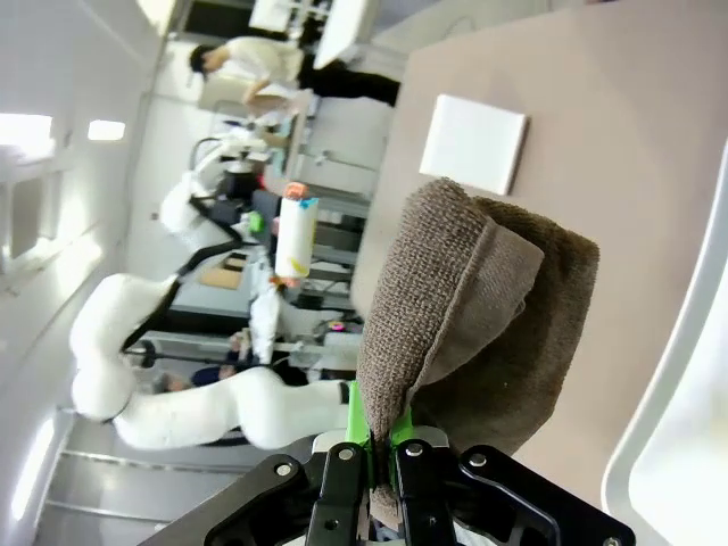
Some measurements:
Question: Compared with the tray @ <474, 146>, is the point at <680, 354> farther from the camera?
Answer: No.

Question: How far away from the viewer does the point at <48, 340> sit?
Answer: 261.4 cm.

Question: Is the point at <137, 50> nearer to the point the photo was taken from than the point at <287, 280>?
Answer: No.

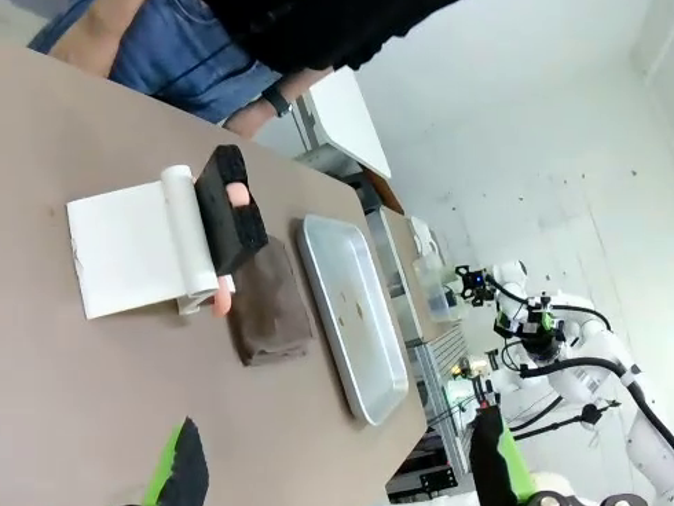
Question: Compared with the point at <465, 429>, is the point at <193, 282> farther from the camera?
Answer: No.

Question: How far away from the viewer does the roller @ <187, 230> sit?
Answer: 38.4 cm.

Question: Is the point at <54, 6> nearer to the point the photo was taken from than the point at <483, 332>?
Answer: Yes.

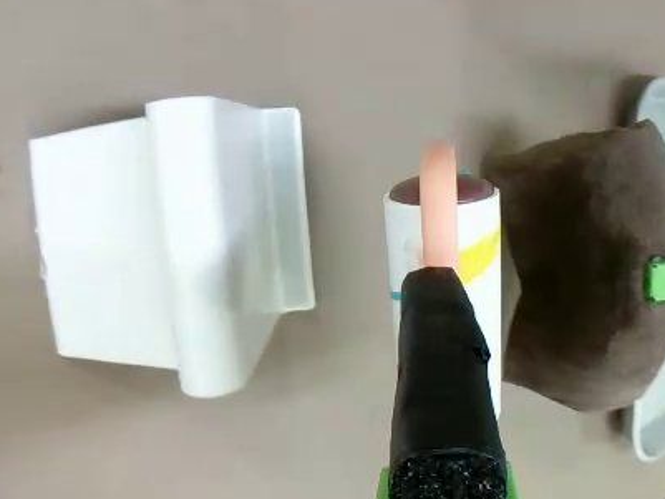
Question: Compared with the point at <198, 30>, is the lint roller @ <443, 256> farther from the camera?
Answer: No.

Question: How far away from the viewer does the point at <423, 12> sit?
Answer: 35.4 cm.

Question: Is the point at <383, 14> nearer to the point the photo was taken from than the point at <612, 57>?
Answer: Yes.

